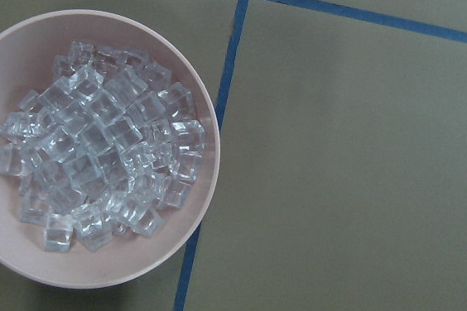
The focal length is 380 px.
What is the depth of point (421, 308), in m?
0.378
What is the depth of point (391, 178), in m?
0.374
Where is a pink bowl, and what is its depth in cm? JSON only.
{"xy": [13, 63], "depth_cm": 30.2}
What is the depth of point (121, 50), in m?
0.322
